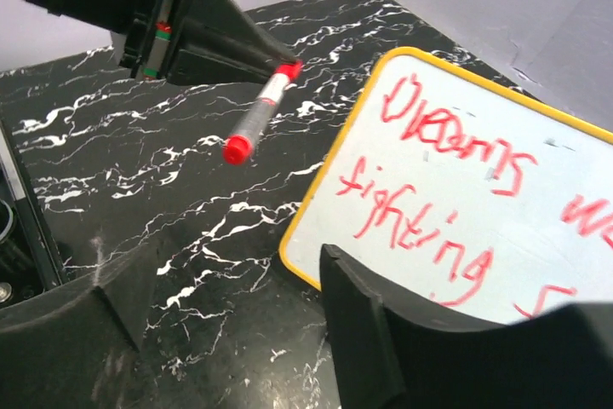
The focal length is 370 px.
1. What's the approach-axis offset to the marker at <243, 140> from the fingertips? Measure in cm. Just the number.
3.2
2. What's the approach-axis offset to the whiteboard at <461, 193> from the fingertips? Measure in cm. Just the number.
10.0
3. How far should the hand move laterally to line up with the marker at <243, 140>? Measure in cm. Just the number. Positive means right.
+0.3
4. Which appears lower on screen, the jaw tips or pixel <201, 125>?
the jaw tips
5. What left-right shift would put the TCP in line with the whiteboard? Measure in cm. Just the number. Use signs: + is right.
+16.3
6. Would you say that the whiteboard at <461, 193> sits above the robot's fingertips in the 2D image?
yes
